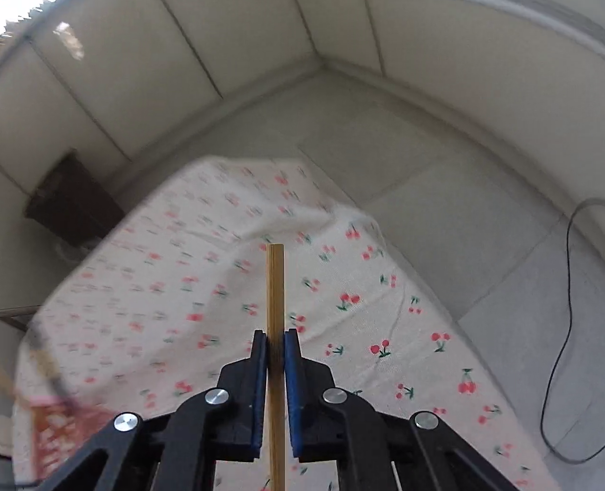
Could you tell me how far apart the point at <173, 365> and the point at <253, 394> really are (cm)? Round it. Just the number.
18
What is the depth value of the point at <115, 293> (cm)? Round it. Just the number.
28
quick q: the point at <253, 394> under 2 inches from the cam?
No
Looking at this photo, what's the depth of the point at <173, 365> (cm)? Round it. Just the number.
22
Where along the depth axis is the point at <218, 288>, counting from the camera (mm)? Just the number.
241
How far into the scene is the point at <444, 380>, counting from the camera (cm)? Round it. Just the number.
16
